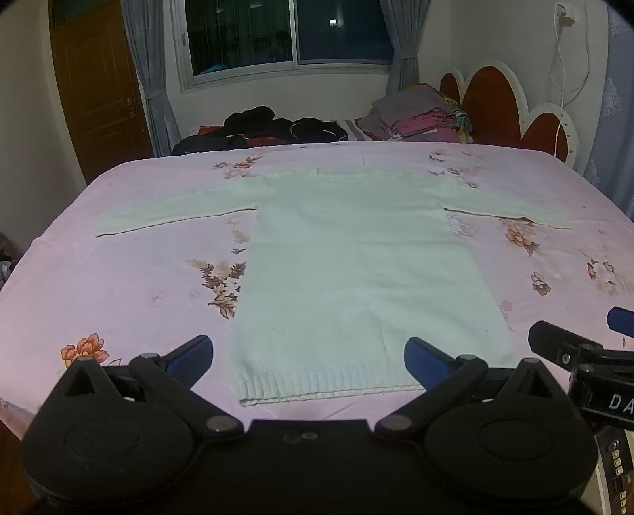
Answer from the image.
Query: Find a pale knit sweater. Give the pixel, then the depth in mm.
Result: column 349, row 253, 466 mm
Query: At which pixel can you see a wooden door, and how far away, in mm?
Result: column 99, row 87, 1620 mm
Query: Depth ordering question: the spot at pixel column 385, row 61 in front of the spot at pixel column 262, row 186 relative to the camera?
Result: No
